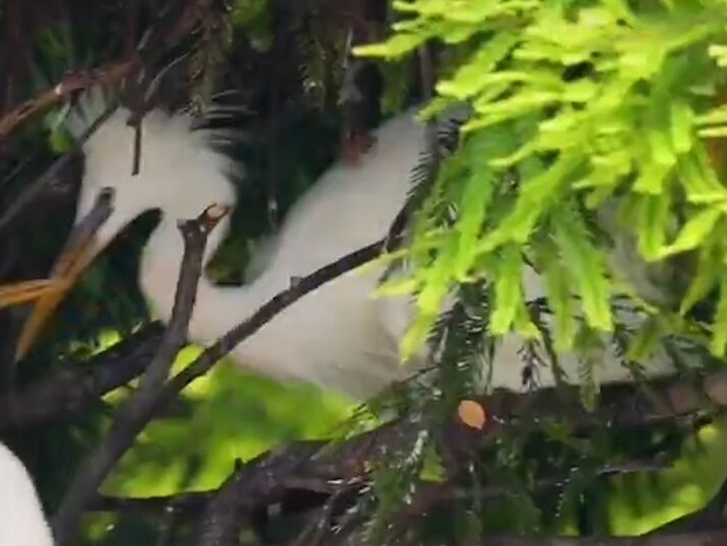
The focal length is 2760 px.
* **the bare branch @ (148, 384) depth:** 1.62 meters
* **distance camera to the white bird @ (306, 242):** 1.76 meters
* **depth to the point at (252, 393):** 2.07 meters
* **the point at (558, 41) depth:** 1.10 meters
